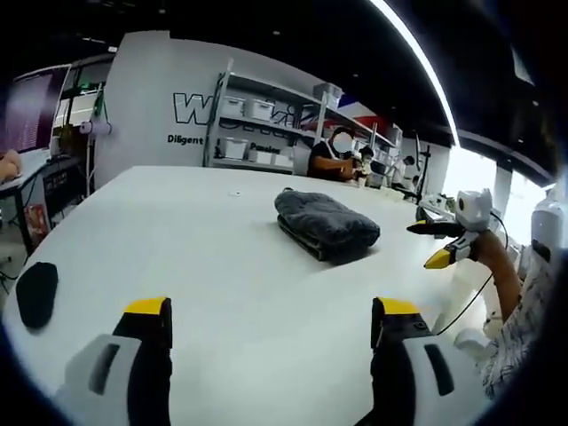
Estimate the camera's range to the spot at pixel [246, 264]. Estimated at 25.3 cm.
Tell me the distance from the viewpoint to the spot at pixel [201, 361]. Depth: 10.7 cm.
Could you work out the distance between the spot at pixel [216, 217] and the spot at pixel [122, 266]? Straight line: 23.2 cm.
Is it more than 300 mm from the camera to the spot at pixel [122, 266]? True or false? false
